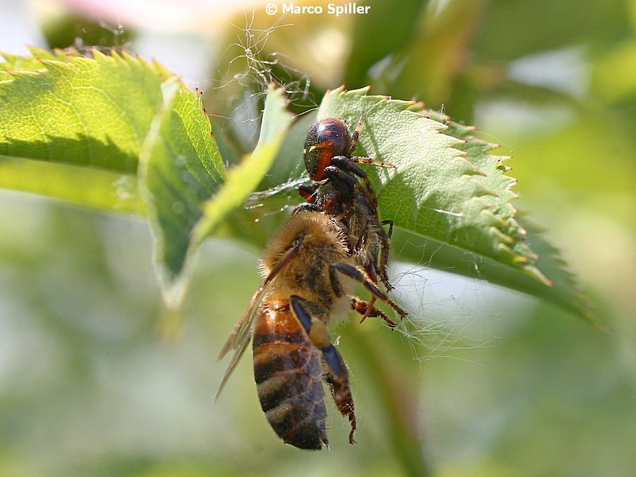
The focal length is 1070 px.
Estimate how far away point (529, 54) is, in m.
0.067
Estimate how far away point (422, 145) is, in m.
0.047
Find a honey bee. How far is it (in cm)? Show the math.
Position in the image: (302, 328)
Edges: (291, 443), (314, 212)
Apparent size = sqrt((314 - 291)^2 + (443 - 212)^2) = 232 px
True size: about 1.2 cm
Distance = focal length * true size / apparent size = 1070 * 1.2 / 232 = 5.5 cm
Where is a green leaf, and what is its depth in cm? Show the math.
Position in the image: (449, 194)
Edges: (339, 88), (589, 317)
Apparent size = sqrt((589 - 339)^2 + (317 - 88)^2) = 339 px
True size: about 1.5 cm
Distance = focal length * true size / apparent size = 1070 * 1.5 / 339 = 4.7 cm
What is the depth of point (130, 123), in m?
0.050
